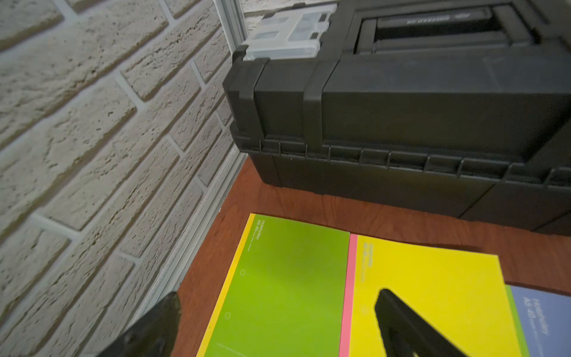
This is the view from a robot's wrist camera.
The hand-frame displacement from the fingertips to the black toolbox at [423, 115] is 4.6 inches to the right, 2.3 inches up and 4.3 inches forward.
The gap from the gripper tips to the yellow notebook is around 8.9 inches.
